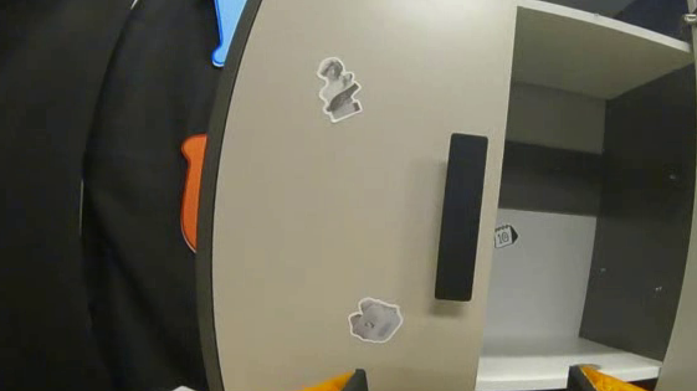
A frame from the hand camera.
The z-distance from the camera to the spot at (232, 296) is 34.3 cm.
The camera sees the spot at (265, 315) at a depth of 34.0 cm.
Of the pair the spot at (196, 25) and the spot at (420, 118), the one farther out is the spot at (196, 25).
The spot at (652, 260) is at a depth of 40.2 cm.
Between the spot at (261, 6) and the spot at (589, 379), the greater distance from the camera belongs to the spot at (261, 6).
